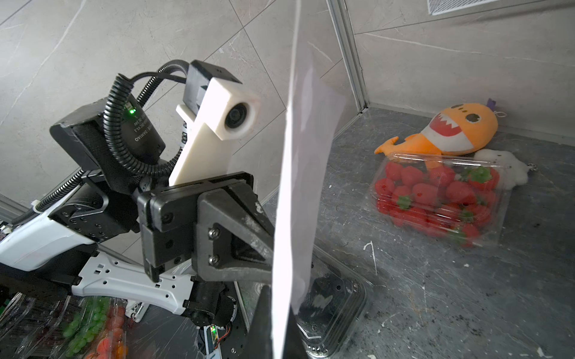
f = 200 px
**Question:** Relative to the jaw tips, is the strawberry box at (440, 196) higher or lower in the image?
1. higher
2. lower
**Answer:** 1.

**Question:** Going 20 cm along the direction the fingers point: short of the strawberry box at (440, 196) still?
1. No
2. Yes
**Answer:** 2.

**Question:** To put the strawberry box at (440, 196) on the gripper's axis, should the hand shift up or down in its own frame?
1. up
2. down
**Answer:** 2.

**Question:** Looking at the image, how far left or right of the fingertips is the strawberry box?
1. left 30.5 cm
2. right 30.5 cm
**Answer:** 2.

